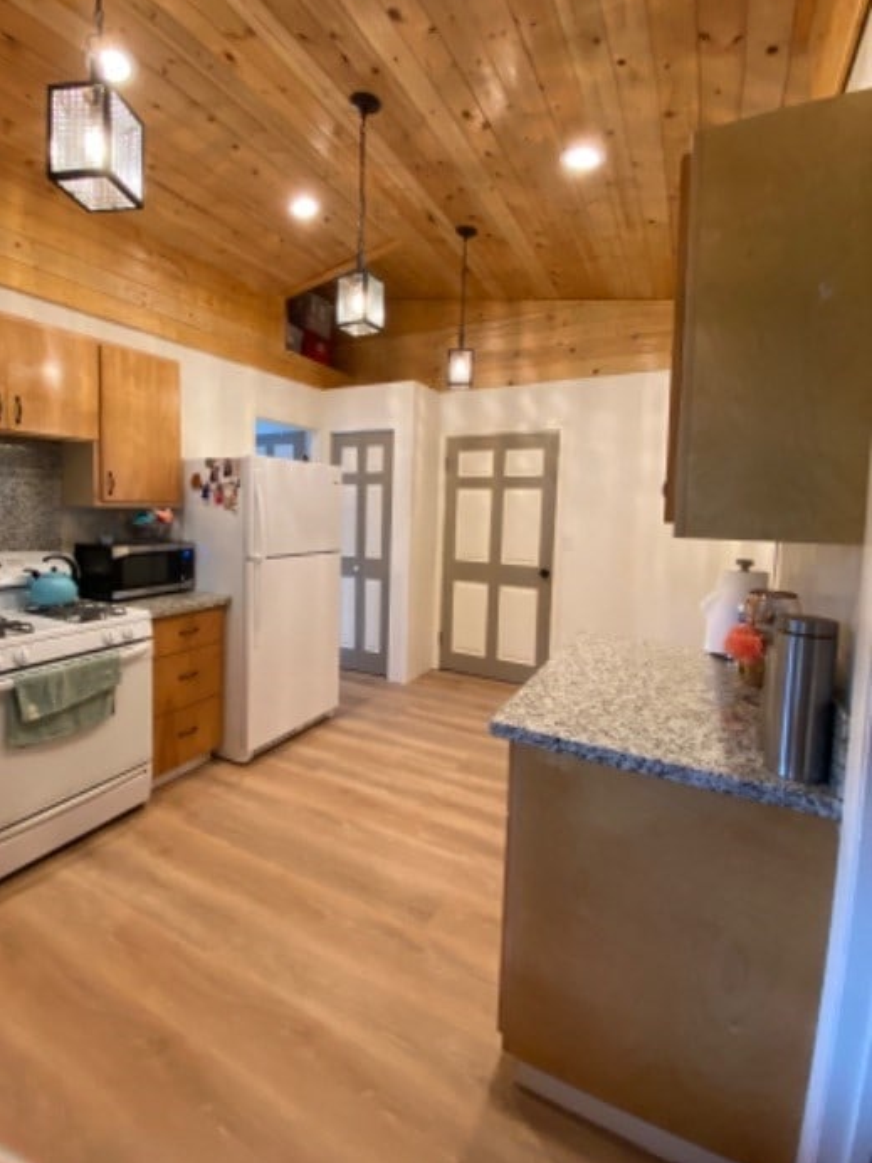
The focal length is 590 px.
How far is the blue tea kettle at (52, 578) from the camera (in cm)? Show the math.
Edges: (51, 553), (51, 610)
Physical span: about 26.3 cm
Span in pixels = 610 - 553 = 57 px
Distance from the camera = focal length * physical span / span in pixels = 590 * 26.3 / 57 = 272.2 cm
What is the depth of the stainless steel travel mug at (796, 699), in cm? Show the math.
Edges: (804, 614), (794, 783)
Physical span: about 32.3 cm
Span in pixels = sqrt((804 - 794)^2 + (783 - 614)^2) = 169 px
Distance from the camera = focal length * physical span / span in pixels = 590 * 32.3 / 169 = 112.8 cm
